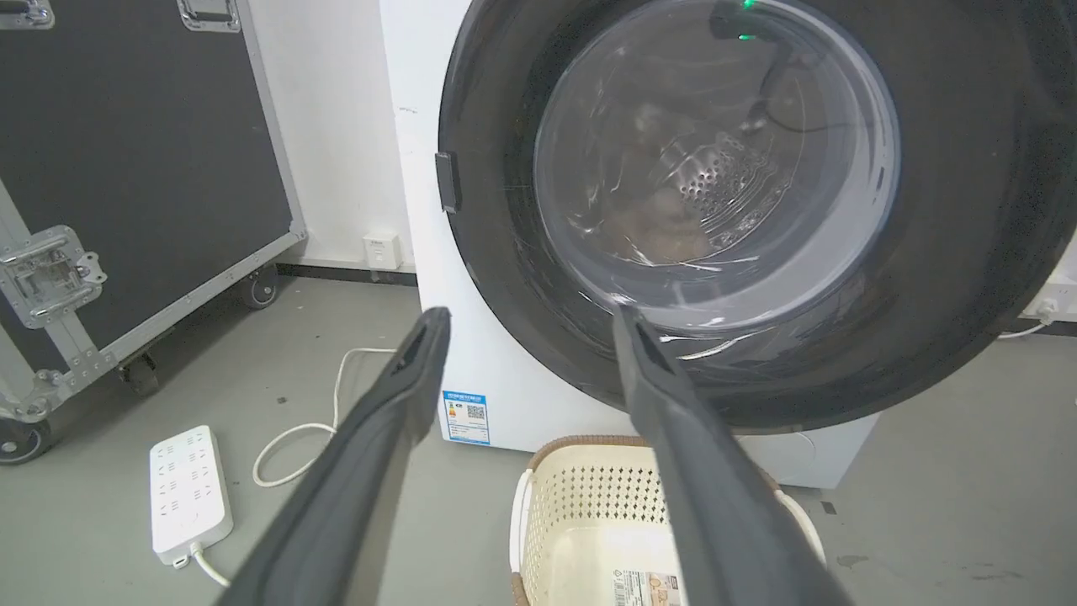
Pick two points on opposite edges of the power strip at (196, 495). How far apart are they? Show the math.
Physical size ≈ 11.0 cm
Edges: (151, 505), (225, 489)
Apparent size = sqrt((225 - 151)^2 + (505 - 489)^2) = 76 px
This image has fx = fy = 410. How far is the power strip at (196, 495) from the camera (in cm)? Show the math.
Depth = focal length * physical size / apparent size = 410 * 11.0 / 76 = 59.3 cm
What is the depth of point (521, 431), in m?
0.645
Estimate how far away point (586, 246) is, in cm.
50.5
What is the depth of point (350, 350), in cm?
97.1
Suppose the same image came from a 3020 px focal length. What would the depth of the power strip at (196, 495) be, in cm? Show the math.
Depth = focal length * physical size / apparent size = 3020 * 11.0 / 76 = 437.1 cm
